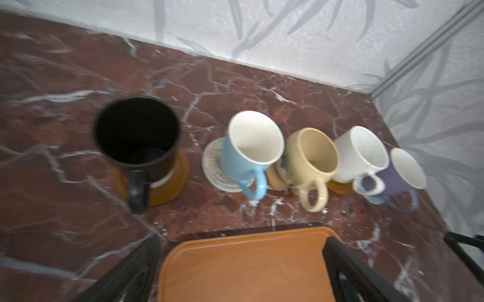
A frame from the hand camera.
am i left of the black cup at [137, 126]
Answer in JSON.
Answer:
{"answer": false}
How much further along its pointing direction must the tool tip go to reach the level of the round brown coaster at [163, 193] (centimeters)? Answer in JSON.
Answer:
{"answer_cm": 14.6}
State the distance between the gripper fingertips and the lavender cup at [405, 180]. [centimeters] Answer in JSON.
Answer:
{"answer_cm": 40.6}
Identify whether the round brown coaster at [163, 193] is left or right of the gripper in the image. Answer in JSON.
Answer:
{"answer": "left"}
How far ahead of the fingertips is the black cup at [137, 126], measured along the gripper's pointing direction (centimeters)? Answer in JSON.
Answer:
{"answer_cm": 16.6}
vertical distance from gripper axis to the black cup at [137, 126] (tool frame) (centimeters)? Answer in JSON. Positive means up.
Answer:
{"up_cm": 0.9}
